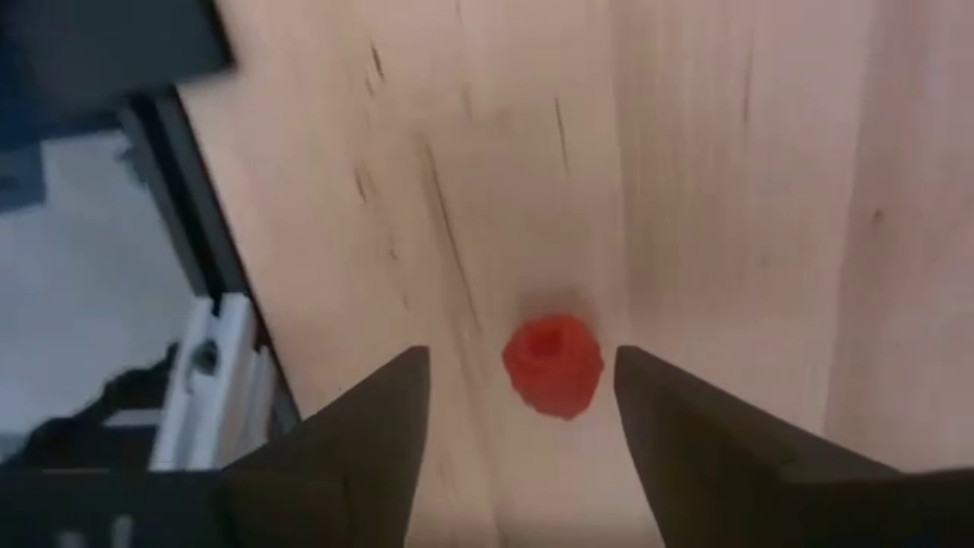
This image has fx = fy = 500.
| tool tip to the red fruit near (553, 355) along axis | 0.8 cm |
